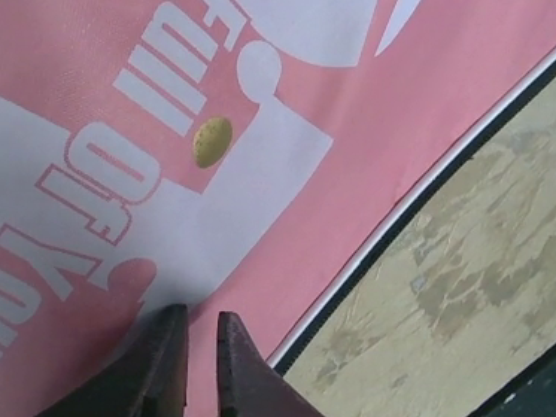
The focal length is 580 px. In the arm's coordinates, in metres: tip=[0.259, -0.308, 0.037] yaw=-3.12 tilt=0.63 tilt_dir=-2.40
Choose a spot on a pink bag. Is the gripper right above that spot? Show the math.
Pink bag: at (82, 97)
Going straight down, the gripper lands at: (184, 302)
Error right in the picture ≈ -0.024 m
Error up in the picture ≈ 0.060 m
Picture right, in the arm's axes = (cos(yaw), sin(yaw)) = (cos(-3.12), sin(-3.12)) = (-1.000, -0.022)
Picture up, in the arm's axes = (-sin(yaw), cos(yaw)) = (0.022, -1.000)
Move = error right × picture right + error up × picture up = -0.024 × (-1.000, -0.022) + 0.060 × (0.022, -1.000) = (0.025, -0.059) m
Goal = tip + move = (0.259, -0.308) + (0.025, -0.059) = (0.284, -0.367) m
Length of the move = √(0.025² + (-0.059)²) = 0.064 m
Lined up (within 0.02 m)? 0.064 ≥ 0.02, so no
